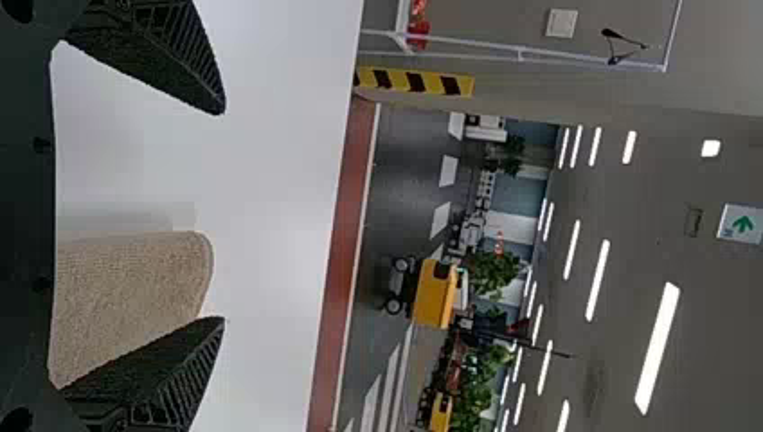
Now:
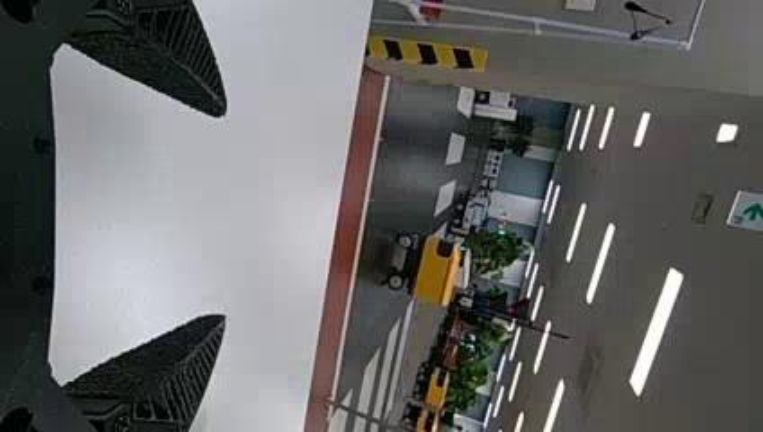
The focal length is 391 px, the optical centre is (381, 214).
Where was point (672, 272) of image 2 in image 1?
[668, 286]
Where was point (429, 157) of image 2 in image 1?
[422, 180]
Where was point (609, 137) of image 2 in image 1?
[598, 155]
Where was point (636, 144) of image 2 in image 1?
[624, 161]
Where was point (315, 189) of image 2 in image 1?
[308, 223]
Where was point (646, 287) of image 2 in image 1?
[644, 302]
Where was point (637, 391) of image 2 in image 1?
[643, 409]
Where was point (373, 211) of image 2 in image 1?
[368, 236]
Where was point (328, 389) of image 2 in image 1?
[328, 419]
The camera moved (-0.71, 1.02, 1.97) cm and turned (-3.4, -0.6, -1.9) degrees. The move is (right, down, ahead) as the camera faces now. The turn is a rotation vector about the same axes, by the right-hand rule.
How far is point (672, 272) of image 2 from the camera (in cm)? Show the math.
In image 1: (668, 286)
Lens distortion: small
Without the rotation = (668, 286) rotated by (3.4, 0.6, 1.9) degrees = (669, 272)
Parallax in x = 669 - 672 = -3 px, too small to triangulate
Depth by eye ≈ 353.7 cm
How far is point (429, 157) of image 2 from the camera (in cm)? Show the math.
In image 1: (422, 180)
Lens distortion: small
Without the rotation = (422, 180) rotated by (3.4, 0.6, 1.9) degrees = (428, 158)
Parallax in x = 428 - 429 = -1 px, too small to triangulate
Depth by eye ≈ 542.1 cm
